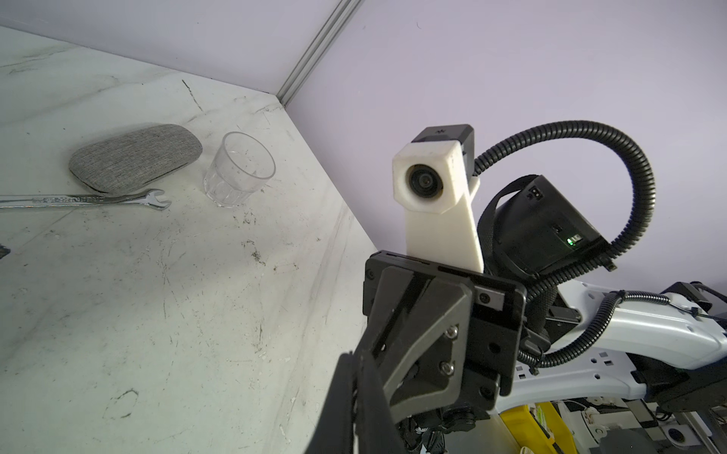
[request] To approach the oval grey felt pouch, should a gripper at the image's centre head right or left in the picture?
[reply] left
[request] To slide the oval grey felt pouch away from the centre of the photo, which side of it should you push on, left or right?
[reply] right
